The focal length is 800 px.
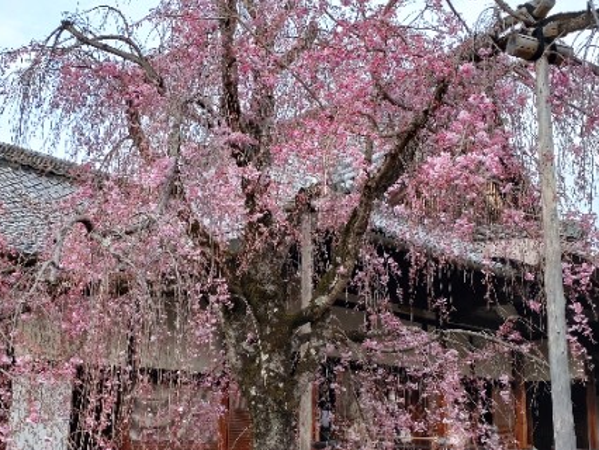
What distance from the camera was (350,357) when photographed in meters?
10.6

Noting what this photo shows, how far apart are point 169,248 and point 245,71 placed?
2072 millimetres

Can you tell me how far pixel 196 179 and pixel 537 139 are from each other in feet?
8.41

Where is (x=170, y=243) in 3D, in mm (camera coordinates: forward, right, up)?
(5577, -902, -133)

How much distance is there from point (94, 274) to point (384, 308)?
622 centimetres

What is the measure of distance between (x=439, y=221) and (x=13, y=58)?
3.94 meters

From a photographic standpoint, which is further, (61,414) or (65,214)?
(65,214)

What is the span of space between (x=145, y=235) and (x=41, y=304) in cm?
86

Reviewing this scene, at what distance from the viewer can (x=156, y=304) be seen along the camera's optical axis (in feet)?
15.6

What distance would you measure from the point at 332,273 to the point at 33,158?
966 centimetres

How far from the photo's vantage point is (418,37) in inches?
260

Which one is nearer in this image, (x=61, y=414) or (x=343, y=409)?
(x=61, y=414)

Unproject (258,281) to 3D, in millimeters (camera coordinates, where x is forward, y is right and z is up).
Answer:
(6382, -333, -457)

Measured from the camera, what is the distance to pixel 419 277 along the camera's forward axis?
42.5 feet

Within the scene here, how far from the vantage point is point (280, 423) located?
5.88 metres

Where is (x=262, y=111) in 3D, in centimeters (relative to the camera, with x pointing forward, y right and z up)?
(701, -33, 98)

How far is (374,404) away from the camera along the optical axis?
31.7 feet

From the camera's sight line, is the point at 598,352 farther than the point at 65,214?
Yes

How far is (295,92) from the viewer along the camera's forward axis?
6.97m

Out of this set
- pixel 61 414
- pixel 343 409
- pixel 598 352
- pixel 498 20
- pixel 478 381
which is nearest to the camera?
pixel 61 414

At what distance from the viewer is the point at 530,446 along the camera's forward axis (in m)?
15.6

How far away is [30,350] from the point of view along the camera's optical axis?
16.0 ft

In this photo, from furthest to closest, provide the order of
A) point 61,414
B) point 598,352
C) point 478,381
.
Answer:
point 598,352 → point 478,381 → point 61,414
